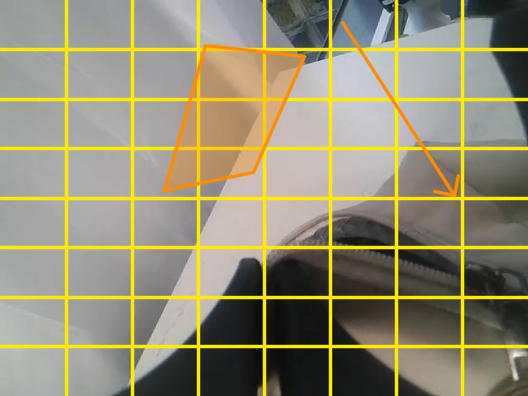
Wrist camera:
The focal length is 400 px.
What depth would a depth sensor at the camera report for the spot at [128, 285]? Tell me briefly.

The spot at [128, 285] sits 57.9 cm from the camera.

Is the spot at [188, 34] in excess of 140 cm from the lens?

No

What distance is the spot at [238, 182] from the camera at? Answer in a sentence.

The range from the camera to the spot at [238, 182] is 63.4 cm.

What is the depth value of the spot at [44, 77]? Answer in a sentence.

As far as I can tell, the spot at [44, 77] is 49.8 cm from the camera.

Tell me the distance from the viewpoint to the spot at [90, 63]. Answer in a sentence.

Looking through the camera, the spot at [90, 63] is about 54.4 cm away.

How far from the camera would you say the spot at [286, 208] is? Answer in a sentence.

The photo places the spot at [286, 208] at a depth of 53.2 cm.

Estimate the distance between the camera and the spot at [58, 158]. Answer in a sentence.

From where the picture was taken, the spot at [58, 158] is about 50.9 cm away.

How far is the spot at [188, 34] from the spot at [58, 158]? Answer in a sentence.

The actual distance between the spot at [188, 34] and the spot at [58, 158] is close to 30.3 cm.

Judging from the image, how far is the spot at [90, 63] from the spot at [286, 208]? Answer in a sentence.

The 3D distance between the spot at [90, 63] and the spot at [286, 208] comes to 32.4 cm.

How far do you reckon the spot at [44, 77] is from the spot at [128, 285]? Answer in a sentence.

The spot at [128, 285] lies at a distance from the spot at [44, 77] of about 29.4 cm.

